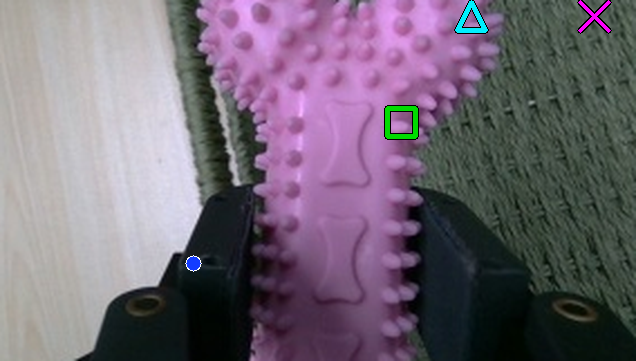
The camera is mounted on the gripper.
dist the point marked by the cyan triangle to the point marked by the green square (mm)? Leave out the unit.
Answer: 20
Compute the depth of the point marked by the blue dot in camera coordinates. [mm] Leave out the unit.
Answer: 66
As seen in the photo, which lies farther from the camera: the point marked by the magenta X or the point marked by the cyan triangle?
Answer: point marked by the magenta X
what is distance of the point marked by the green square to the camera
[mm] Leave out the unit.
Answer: 78
